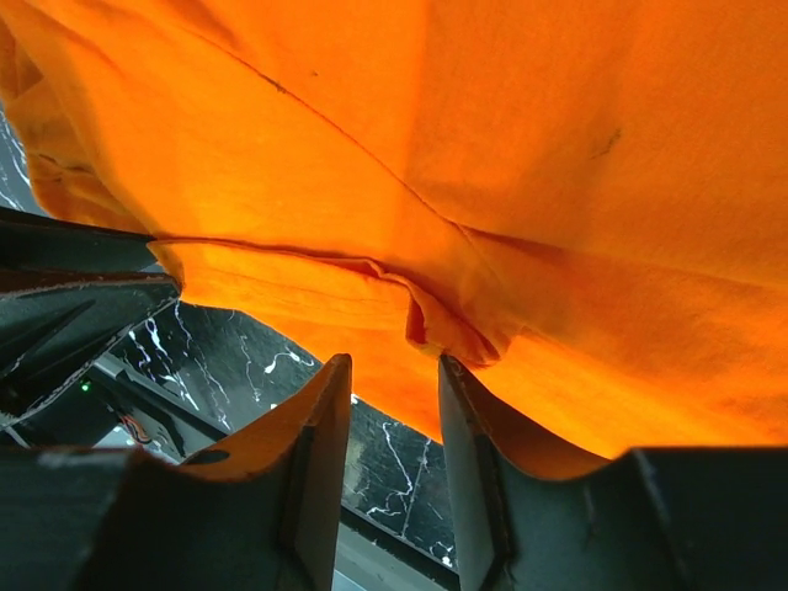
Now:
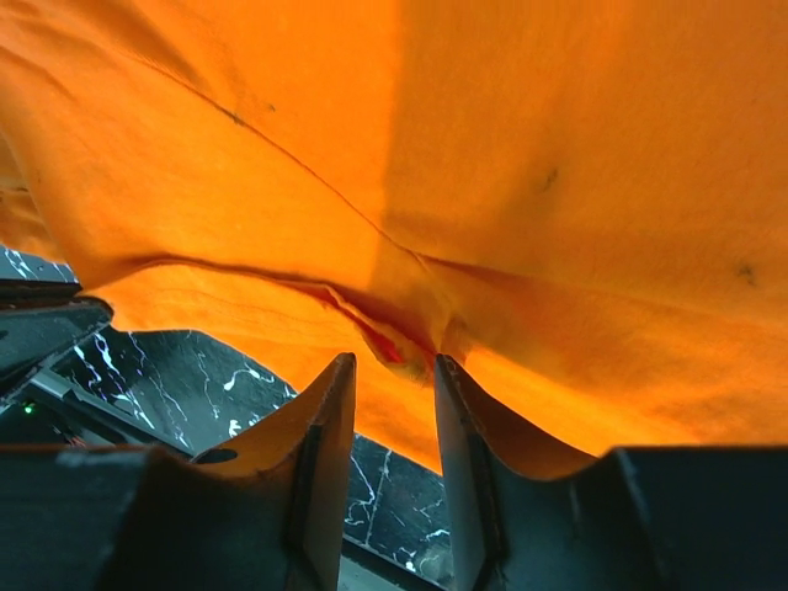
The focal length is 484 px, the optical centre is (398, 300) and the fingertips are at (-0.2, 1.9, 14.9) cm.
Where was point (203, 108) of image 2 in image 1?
[247, 77]
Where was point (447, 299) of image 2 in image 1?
[495, 277]
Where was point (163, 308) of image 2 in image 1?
[206, 291]
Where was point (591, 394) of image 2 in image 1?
[650, 385]
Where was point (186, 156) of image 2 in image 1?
[229, 130]
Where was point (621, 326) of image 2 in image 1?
[687, 308]
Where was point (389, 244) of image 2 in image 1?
[434, 217]
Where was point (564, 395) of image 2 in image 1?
[619, 386]
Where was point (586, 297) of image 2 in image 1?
[649, 274]
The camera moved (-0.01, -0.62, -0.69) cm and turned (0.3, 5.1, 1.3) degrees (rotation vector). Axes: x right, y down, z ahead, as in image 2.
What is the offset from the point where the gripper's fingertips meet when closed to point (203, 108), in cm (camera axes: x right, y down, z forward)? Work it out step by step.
In image 1: (247, 77)
Lens distortion: small
With the camera's turn undone = (247, 77) rotated by (-0.3, -5.1, -1.3) degrees = (193, 77)
Shift in y = 77 − 108 = -31 px
Pixels from centre = 77 − 300 = -223 px
Depth = (focal length × move down − pixels from centre × move ahead) / shift = (484 × (-0.62) − (-223) × (-0.69)) / (-31) = (-300.08 − 153.87) / (-31) = -453.95 / (-31) = 14.6 cm
Right of the camera ≈ -6.0 cm
Down from the camera ≈ -5.9 cm
Offset = (right, down, depth) − fingertips = (-6.0, -5.9, 14.6) − (-0.2, 1.9, 14.9) = (-5.8, -7.8, -0.3) cm
Between the fingers? no
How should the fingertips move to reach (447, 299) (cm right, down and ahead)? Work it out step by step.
In image 1: (495, 277)
Lens distortion: small
With the camera's turn undone = (495, 277) rotated by (-0.3, -5.1, -1.3) degrees = (450, 278)
Shift in y = 278 − 299 = -21 px
Pixels from centre = 278 − 300 = -22 px
Depth = (focal length × move down − pixels from centre × move ahead) / shift = (484 × (-0.62) − (-22) × (-0.69)) / (-21) = (-300.08 − 15.18) / (-21) = -315.26 / (-21) = 15.0 cm
Right of the camera = (x − centre x) × depth / focal length = (447 − 398) × 15.0 / 484 = 1.5 cm
Down from the camera = (y − centre y) × depth / focal length = (299 − 300) × 15.0 / 484 = 0.0 cm
Offset = (right, down, depth) − fingertips = (1.5, 0.0, 15.0) − (-0.2, 1.9, 14.9) = (1.7, -1.9, 0.1) cm
Between the fingers? no
